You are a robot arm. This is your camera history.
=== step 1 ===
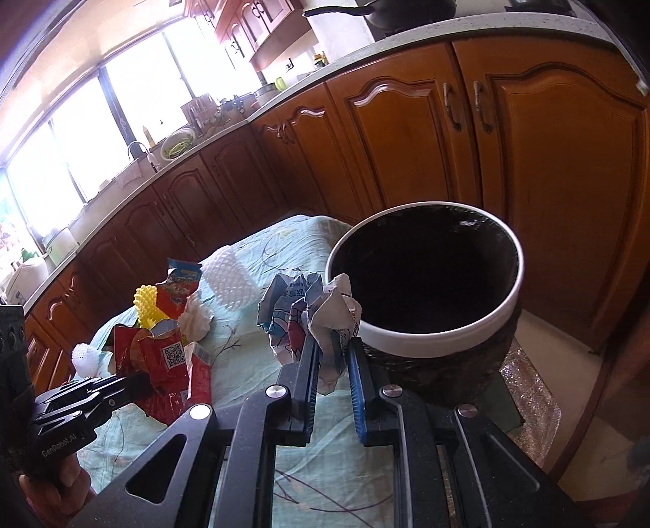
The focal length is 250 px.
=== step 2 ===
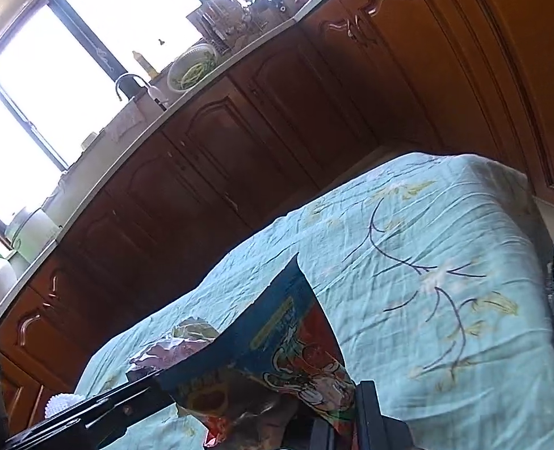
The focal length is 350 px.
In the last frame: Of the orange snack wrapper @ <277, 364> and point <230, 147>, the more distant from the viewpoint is point <230, 147>.
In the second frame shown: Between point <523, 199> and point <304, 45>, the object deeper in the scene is point <304, 45>.
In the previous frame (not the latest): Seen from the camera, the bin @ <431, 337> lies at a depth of 157 millimetres.
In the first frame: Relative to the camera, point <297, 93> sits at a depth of 748 millimetres.
